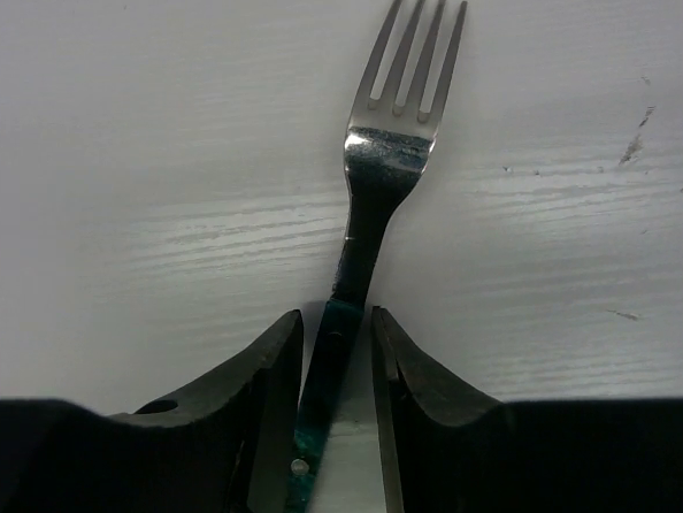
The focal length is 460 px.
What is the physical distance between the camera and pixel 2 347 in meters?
0.171

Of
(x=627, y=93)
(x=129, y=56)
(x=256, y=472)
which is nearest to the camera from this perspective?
(x=256, y=472)

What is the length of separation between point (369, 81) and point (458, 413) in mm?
102

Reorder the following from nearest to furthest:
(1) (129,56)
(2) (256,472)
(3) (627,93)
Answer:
1. (2) (256,472)
2. (3) (627,93)
3. (1) (129,56)

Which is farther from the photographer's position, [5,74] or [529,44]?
[5,74]

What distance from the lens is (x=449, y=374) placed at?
0.091 m

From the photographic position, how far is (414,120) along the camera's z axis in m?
0.134

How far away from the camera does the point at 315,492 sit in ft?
0.521

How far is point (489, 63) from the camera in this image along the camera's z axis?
13.6 centimetres

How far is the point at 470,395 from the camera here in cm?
7.8

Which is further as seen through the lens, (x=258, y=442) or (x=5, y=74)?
(x=5, y=74)

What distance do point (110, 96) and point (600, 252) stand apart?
167 millimetres

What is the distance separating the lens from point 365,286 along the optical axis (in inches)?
5.53

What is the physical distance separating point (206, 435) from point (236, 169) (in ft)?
0.358

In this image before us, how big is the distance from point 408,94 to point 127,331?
0.410 ft

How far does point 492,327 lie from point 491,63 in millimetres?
81

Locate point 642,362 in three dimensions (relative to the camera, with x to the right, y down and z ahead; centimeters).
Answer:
(9.5, 3.3, 13.9)

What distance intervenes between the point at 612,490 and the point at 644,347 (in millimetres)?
134

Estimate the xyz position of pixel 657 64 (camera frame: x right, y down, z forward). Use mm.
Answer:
(92, -56, 130)

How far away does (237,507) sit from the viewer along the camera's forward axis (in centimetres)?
6.9

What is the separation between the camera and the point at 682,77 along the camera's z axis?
12.9 cm

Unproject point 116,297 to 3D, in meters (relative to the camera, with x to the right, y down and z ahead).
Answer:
(-0.080, 0.014, 0.162)

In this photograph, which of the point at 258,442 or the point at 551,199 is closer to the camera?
the point at 258,442
